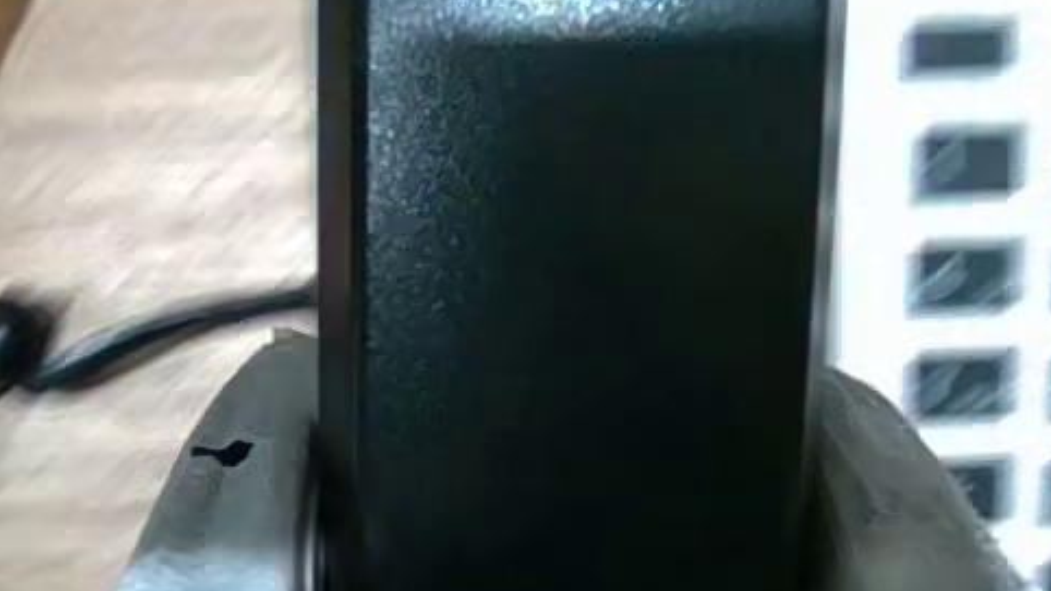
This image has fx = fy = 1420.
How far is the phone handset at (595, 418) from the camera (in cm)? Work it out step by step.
Physical size ≈ 4.0 cm
Endpoints: (319, 418), (812, 418)
Size in pixels = 812 − 319 = 493 px
Distance = focal length × physical size ÷ size in pixels = 1420 × 4.0 ÷ 493 = 11.5 cm
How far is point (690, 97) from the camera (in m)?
0.110
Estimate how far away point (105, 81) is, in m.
0.233
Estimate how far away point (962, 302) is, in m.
0.192
